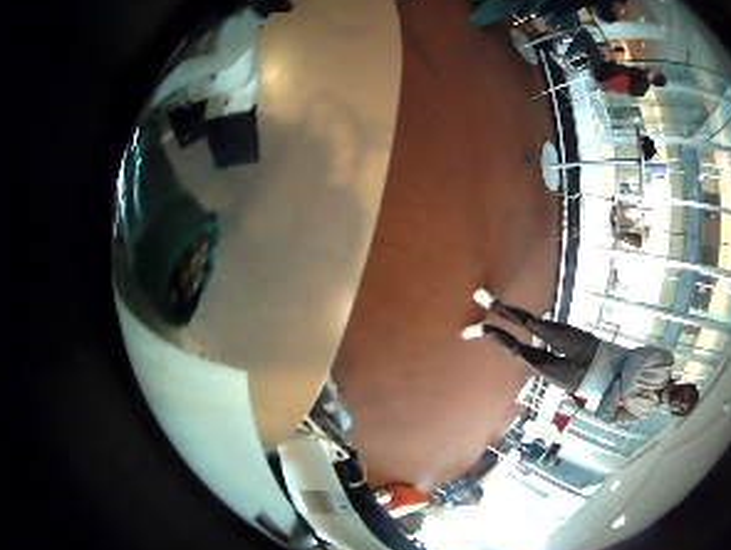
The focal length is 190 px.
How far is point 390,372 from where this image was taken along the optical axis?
123.3 centimetres

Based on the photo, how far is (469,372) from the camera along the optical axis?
150.3 centimetres

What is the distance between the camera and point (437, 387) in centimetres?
141.9

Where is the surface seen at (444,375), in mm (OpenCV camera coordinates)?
(590, 877, 1400)

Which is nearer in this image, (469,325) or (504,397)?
(469,325)

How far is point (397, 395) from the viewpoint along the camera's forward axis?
51.69 inches

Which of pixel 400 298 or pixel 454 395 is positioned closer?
pixel 400 298

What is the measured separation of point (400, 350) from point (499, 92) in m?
2.181

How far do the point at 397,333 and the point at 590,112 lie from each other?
128.58 inches

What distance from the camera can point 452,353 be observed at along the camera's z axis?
53.18 inches

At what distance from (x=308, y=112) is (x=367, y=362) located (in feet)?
4.068

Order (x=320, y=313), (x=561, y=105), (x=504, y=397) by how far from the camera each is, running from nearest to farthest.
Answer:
1. (x=320, y=313)
2. (x=561, y=105)
3. (x=504, y=397)

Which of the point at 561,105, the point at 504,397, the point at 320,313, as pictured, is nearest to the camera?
the point at 320,313

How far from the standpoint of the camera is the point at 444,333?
126.4 cm

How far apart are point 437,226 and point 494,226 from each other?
1.781 ft

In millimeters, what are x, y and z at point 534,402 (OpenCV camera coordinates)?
(2760, 2661, 2160)

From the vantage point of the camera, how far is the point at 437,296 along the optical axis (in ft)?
3.800

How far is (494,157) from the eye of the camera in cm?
95.6

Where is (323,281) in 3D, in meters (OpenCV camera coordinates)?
(-0.034, 0.005, 0.157)

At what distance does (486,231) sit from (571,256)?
5.611ft

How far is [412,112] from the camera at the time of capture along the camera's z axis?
0.791 meters

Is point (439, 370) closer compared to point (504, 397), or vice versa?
point (439, 370)

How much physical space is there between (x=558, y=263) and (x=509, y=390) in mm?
2056
